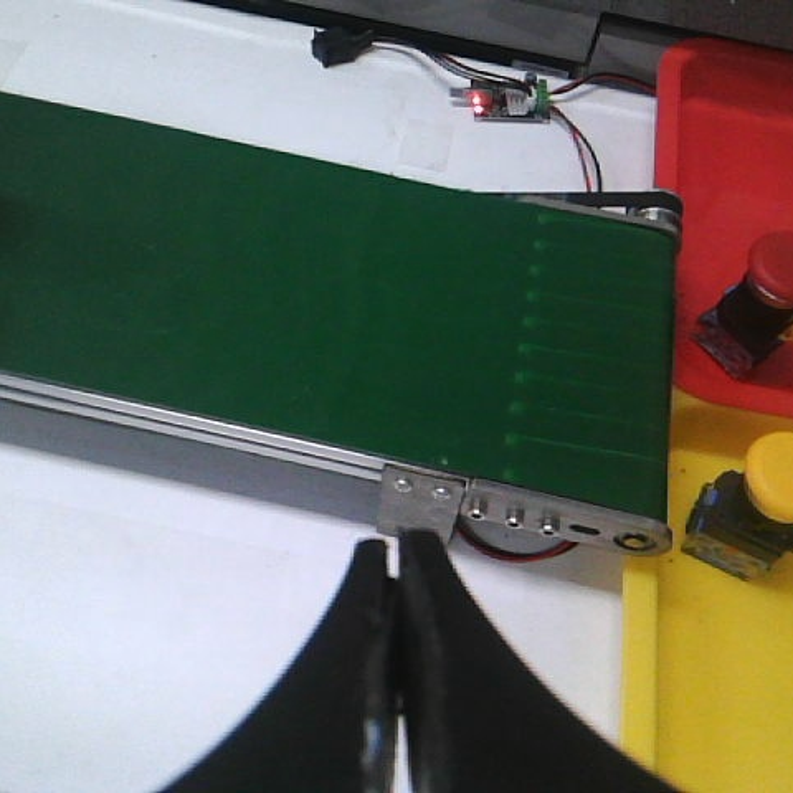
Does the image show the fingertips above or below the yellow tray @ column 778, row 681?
Above.
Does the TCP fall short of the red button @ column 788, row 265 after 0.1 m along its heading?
Yes.
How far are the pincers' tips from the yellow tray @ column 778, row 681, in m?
0.297 m.
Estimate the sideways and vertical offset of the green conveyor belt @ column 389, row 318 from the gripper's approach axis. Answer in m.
0.005 m left, 0.028 m down.
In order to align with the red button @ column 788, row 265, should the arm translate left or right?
Right.
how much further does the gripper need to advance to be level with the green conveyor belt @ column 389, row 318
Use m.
0.238 m.
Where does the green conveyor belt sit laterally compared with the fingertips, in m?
0.005 m left.
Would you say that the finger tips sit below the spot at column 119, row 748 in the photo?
No.
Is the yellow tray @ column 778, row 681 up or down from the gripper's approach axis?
Down.
